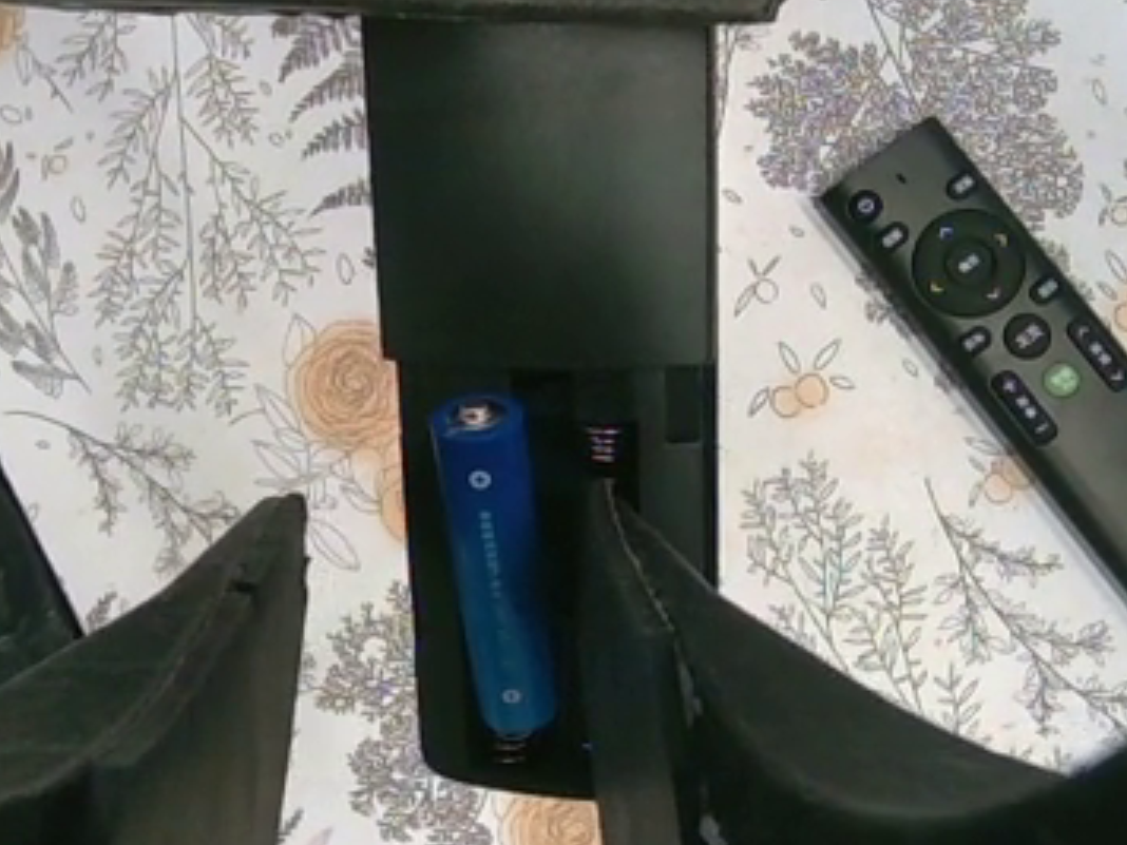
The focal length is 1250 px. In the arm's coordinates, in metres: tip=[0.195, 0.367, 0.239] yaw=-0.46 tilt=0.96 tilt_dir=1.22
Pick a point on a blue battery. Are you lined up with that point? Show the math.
Blue battery: pixel (476, 428)
Spot straight below the gripper: (442, 521)
Error right in the image ≈ 0.006 m
Error up in the image ≈ 0.011 m
Image right, in the arm's axes = (cos(yaw), sin(yaw)) = (cos(-0.46), sin(-0.46)) = (0.896, -0.444)
Image up, in the arm's axes = (-sin(yaw), cos(yaw)) = (0.444, 0.896)
Move = error right × image right + error up × image up = 0.006 × (0.896, -0.444) + 0.011 × (0.444, 0.896) = (0.010, 0.007) m
Target = tip + move = (0.195, 0.367) + (0.010, 0.007) = (0.205, 0.374) m
Length of the move = √(0.010² + 0.007²) = 0.012 m
Lined up (within 0.02 m)? 0.012 < 0.02, so yes
